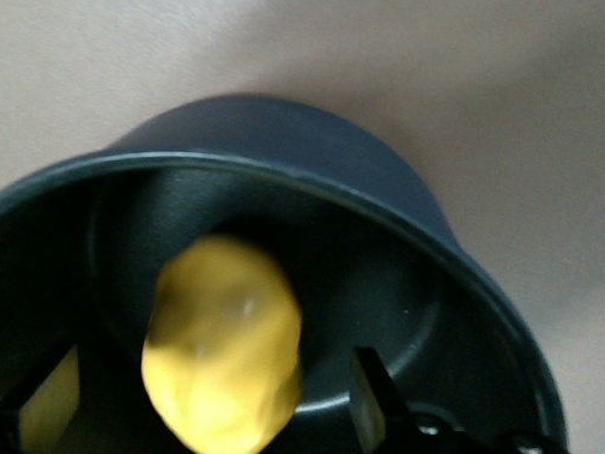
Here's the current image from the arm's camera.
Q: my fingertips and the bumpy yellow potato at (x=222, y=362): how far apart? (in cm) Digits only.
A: 1.6
